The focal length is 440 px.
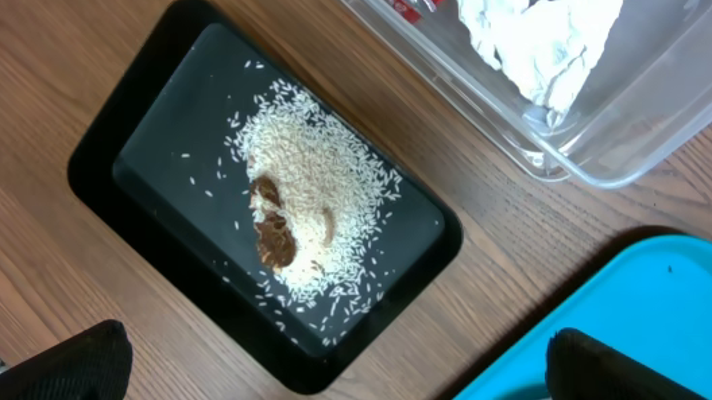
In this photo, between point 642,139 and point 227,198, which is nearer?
point 642,139

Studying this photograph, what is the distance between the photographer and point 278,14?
0.331m

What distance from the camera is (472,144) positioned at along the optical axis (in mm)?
325

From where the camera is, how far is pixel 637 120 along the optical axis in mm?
288

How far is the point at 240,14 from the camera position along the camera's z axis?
0.335 meters

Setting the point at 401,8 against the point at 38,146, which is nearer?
the point at 401,8

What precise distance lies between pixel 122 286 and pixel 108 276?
0.015m

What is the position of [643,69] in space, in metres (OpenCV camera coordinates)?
(0.195, -0.089, 0.299)

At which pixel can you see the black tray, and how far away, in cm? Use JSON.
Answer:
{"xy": [151, 123], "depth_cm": 35.9}

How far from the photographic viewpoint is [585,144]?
0.308 m

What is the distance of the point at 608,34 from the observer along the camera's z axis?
29.7 centimetres

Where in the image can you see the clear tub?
[664, 109]

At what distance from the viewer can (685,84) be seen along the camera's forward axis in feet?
0.878

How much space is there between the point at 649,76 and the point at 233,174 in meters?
0.310

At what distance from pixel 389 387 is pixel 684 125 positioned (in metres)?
0.277

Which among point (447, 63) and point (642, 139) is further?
point (447, 63)

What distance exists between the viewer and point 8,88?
1.234ft

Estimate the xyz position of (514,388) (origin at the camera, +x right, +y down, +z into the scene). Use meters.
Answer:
(0.124, 0.148, 0.348)

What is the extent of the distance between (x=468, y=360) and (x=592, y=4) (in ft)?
0.881
